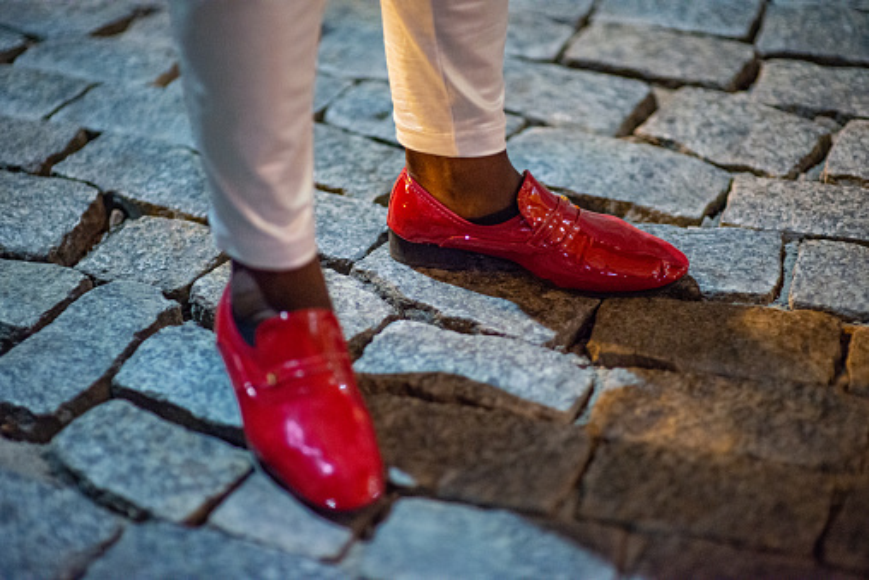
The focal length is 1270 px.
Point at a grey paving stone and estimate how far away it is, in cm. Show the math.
Location: (717, 339)
Edge pixels: (592, 331), (840, 349)
Size in the image = √((840 − 592)² + (349 − 331)²) = 249 px
Actual size ≈ 21.9 cm
Depth = focal length × actual size / size in the image = 1270 × 21.9 / 249 = 111.7 cm
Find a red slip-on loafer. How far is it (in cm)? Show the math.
Location: (532, 242)
Edge pixels: (389, 218), (686, 266)
Size in the image = √((686 − 389)² + (266 − 218)²) = 301 px
Actual size ≈ 27.6 cm
Depth = focal length × actual size / size in the image = 1270 × 27.6 / 301 = 116.5 cm
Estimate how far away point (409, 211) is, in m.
1.18
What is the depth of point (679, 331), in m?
1.13
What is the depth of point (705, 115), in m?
1.50
